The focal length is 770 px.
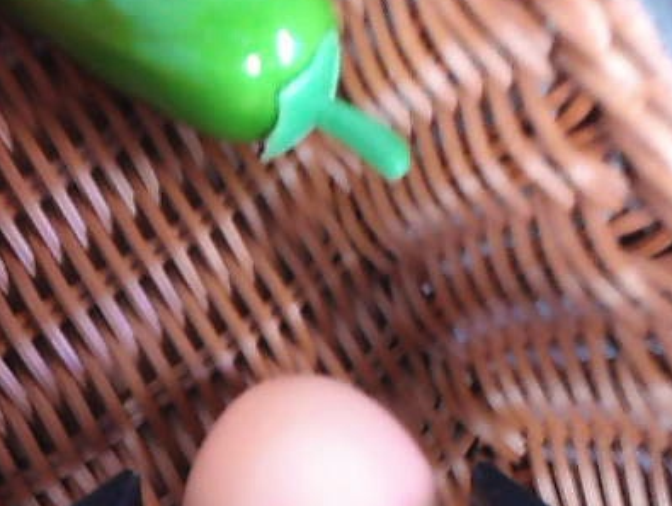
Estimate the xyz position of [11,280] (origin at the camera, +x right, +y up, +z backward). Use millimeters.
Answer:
(-59, -5, -139)

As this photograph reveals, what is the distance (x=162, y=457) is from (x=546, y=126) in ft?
0.296

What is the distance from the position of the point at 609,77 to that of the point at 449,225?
3.9 cm

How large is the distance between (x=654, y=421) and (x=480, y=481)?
3.0 centimetres

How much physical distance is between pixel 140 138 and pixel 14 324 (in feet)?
0.135

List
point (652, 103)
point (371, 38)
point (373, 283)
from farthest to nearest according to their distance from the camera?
1. point (373, 283)
2. point (371, 38)
3. point (652, 103)

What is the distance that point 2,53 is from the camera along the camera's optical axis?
14.2 centimetres

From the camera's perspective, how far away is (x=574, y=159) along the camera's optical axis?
0.372 ft

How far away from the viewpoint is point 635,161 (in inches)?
4.23

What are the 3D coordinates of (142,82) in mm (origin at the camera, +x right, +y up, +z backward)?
(-31, 27, -123)

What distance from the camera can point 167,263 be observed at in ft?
0.489

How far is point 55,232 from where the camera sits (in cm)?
14.2

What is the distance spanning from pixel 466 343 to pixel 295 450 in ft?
0.149

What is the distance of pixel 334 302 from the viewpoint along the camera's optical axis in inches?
6.02

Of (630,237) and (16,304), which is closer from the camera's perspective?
(630,237)

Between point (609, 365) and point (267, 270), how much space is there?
64 millimetres

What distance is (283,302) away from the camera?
0.491 ft

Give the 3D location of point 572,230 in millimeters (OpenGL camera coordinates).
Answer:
(36, 3, -119)

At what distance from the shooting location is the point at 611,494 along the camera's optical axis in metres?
0.137

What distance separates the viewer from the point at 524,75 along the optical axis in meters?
0.114

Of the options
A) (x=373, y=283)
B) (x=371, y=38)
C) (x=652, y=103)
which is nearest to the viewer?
(x=652, y=103)
